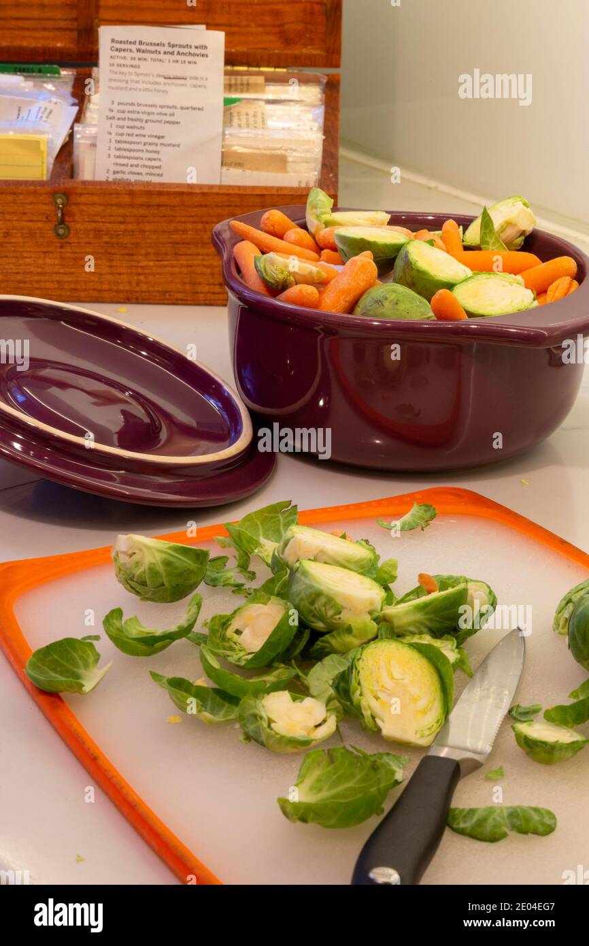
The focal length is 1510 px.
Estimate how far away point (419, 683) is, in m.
0.654
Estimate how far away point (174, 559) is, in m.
0.726
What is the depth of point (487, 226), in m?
0.942
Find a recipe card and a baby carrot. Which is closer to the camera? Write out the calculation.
Recipe card: at (160, 104), depth: about 119.4 cm
Baby carrot: at (271, 242), depth: about 92.9 cm
Comparison: 92.9 < 119.4
Closer to the camera: baby carrot
